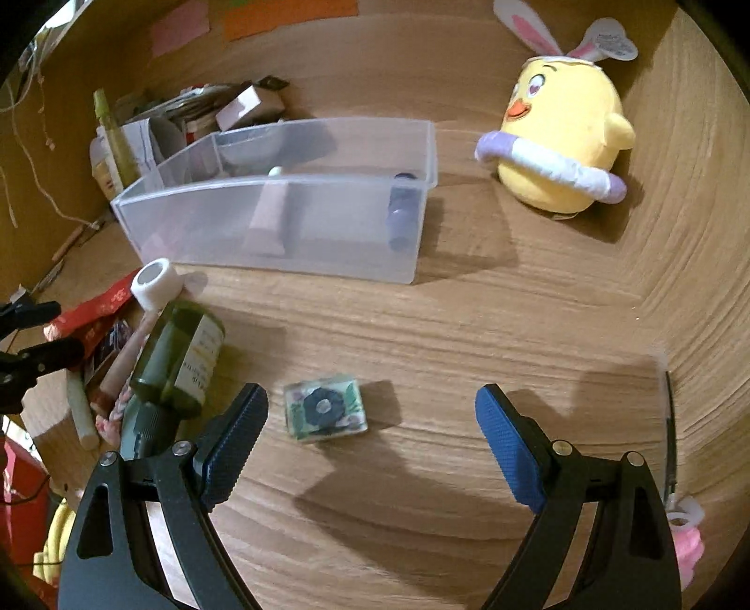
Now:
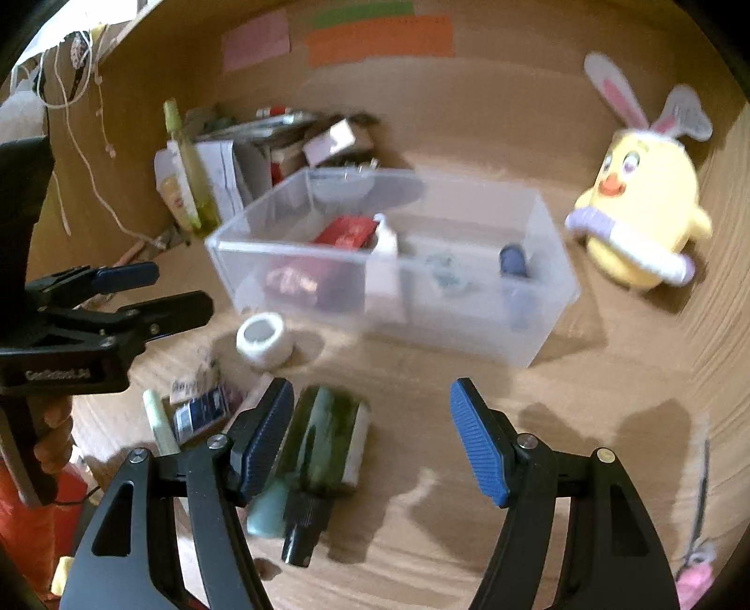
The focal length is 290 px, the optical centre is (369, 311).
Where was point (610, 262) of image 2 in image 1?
[521, 184]
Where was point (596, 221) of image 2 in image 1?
[497, 140]
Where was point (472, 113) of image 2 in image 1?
[377, 64]
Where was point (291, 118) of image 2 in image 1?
[202, 90]
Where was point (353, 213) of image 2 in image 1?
[256, 168]
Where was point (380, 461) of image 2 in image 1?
[239, 383]
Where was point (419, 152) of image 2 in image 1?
[327, 108]
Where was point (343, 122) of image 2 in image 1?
[251, 87]
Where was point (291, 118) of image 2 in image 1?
[202, 89]
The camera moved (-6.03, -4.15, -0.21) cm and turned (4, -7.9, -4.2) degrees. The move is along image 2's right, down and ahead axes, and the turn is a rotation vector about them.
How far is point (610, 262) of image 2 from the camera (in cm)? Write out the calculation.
Same point in image 1: (521, 184)
Lens distortion: too large to triangulate
Depth by eye: about 21.3 cm
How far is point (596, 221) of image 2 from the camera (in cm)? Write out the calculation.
Same point in image 1: (497, 140)
Lens distortion: too large to triangulate
Depth by eye: about 20.0 cm
